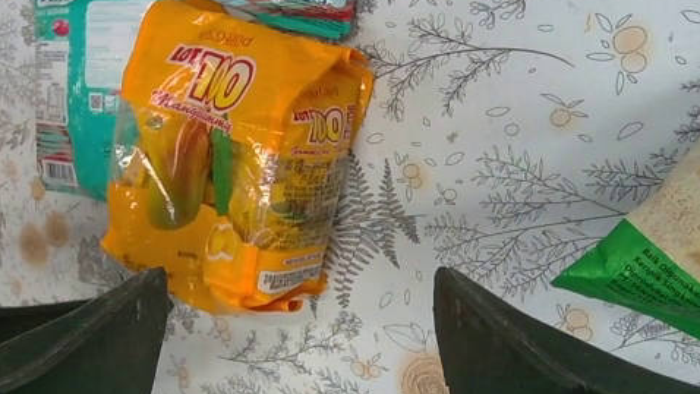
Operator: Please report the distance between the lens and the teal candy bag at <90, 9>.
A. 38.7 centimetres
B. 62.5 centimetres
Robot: A. 38.7 centimetres
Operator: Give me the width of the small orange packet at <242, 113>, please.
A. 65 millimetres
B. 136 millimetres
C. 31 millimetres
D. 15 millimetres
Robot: B. 136 millimetres
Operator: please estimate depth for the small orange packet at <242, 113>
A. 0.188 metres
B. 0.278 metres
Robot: B. 0.278 metres
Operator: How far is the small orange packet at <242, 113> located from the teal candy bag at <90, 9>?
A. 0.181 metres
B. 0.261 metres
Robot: A. 0.181 metres
